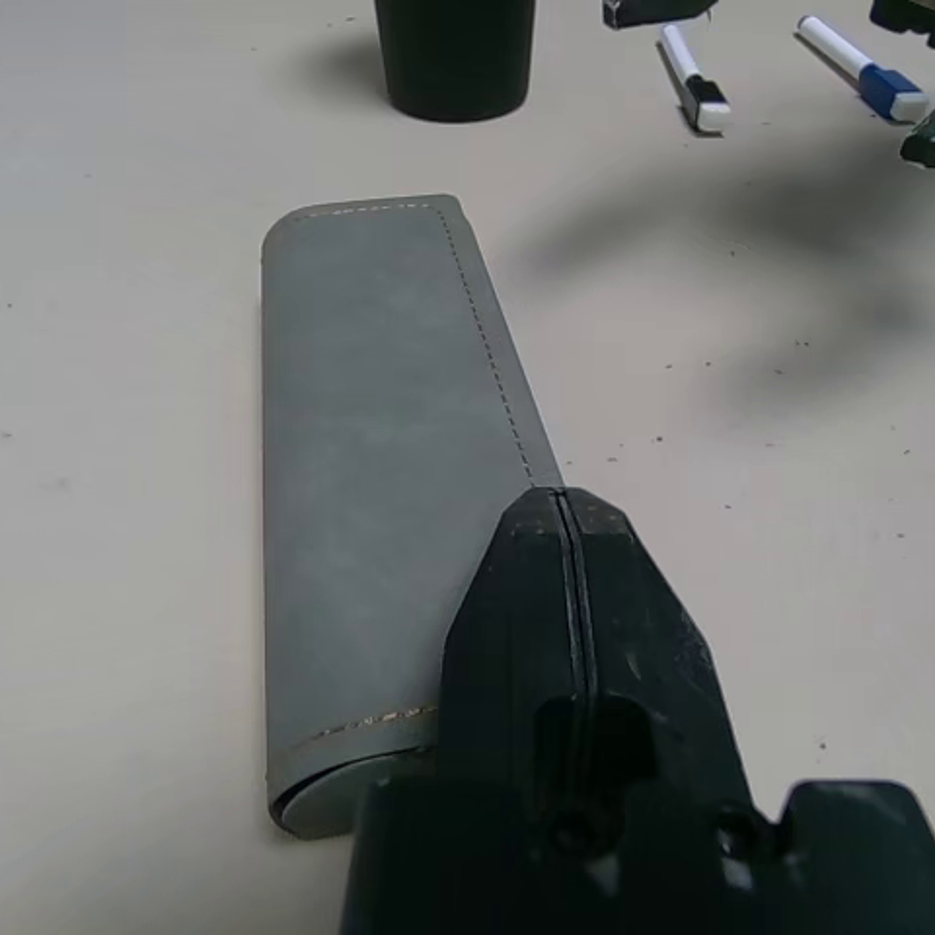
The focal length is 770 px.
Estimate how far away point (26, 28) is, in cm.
39.3
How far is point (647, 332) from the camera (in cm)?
21.1
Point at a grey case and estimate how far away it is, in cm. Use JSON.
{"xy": [404, 433], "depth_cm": 14.7}
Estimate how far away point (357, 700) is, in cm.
11.0
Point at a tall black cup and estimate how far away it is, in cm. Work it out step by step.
Location: (454, 53)
Edge pixels: (384, 61), (528, 61)
Apparent span = 528 - 384 = 144 px
Actual span ≈ 5.8 cm
Depth = focal length × actual span / apparent span = 770 × 5.8 / 144 = 31.0 cm
